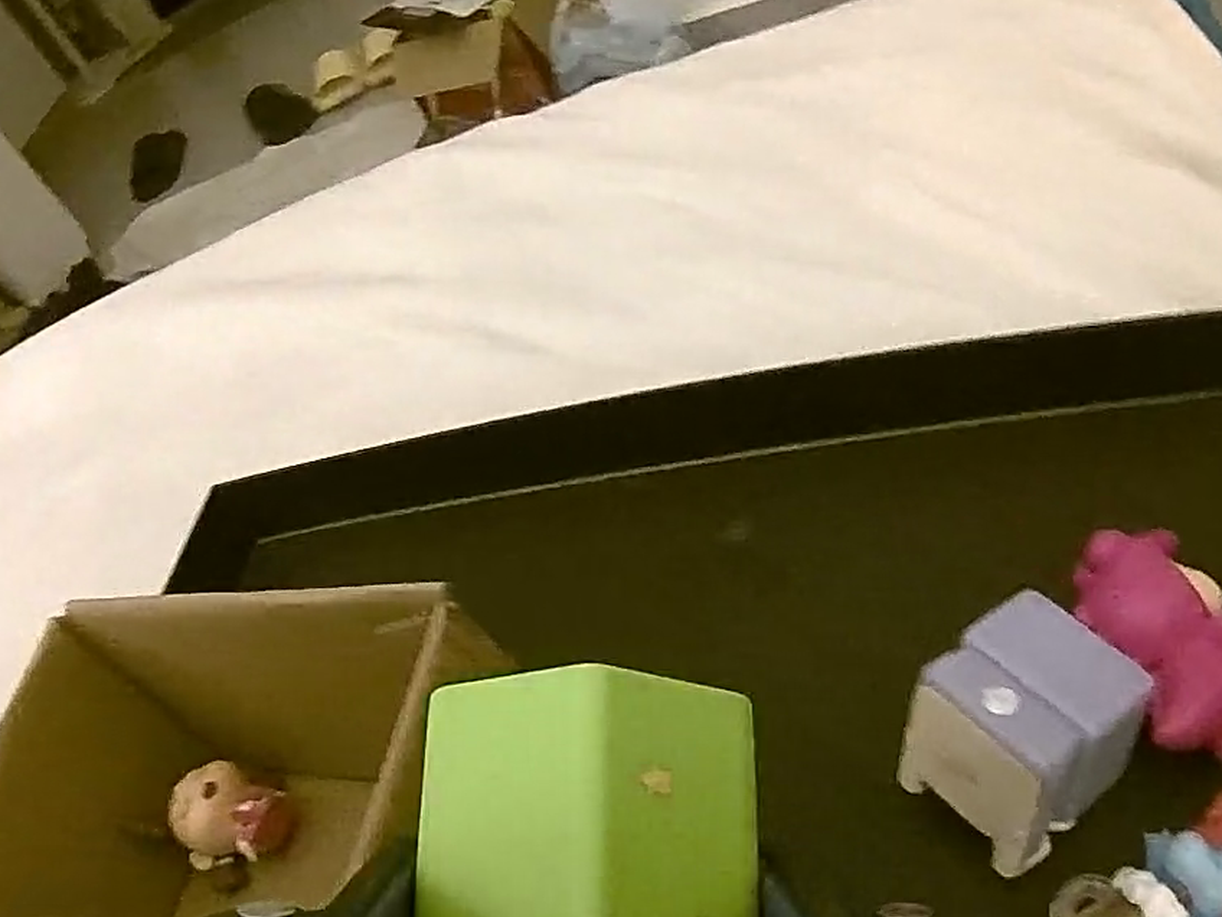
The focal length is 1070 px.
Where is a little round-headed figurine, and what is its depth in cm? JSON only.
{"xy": [225, 815], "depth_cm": 32.2}
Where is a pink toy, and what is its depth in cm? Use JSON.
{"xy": [1137, 600], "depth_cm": 24.1}
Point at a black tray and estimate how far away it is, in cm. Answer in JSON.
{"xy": [786, 535], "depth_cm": 34.0}
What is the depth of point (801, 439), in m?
0.357
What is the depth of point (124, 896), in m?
0.317
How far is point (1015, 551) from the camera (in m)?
0.302
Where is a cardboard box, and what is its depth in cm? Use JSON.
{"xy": [297, 685], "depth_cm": 29.8}
